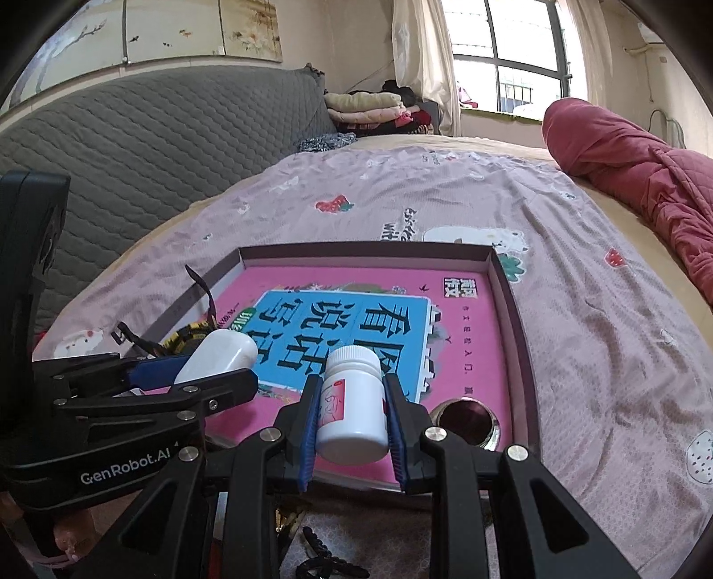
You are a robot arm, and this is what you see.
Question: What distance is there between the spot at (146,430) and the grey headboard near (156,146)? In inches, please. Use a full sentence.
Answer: The 3D distance between the spot at (146,430) and the grey headboard near (156,146) comes to 34.9 in.

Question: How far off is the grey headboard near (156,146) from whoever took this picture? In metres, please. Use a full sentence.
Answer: The distance between the lens and the grey headboard near (156,146) is 0.542 m.

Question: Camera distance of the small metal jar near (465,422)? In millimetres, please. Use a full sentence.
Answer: From the lens, the small metal jar near (465,422) is about 108 mm away.

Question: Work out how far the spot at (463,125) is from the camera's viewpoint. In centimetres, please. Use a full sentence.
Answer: The camera is separated from the spot at (463,125) by 207.6 cm.

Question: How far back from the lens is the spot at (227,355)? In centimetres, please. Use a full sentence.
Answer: The range from the camera to the spot at (227,355) is 14.5 cm.

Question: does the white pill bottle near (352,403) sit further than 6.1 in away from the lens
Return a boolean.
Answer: false

